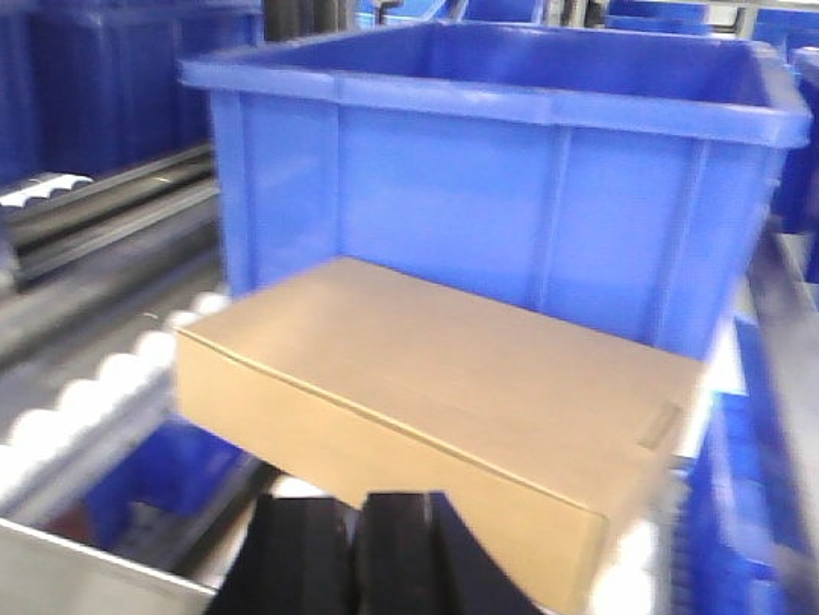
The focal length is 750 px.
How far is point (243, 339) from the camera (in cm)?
39.5
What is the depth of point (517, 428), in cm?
32.6
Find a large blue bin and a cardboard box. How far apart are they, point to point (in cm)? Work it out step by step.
Large blue bin: at (577, 175), depth ≈ 40.3 cm
Cardboard box: at (364, 378), depth ≈ 36.9 cm
Difference across the image ≈ 15.7 cm
Depth difference = 40.3 − 36.9 = 3.4 cm
Total distance = √(difference across the image² + depth difference²) = √(15.7² + 3.4²) = 16.1 cm
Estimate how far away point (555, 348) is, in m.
0.371
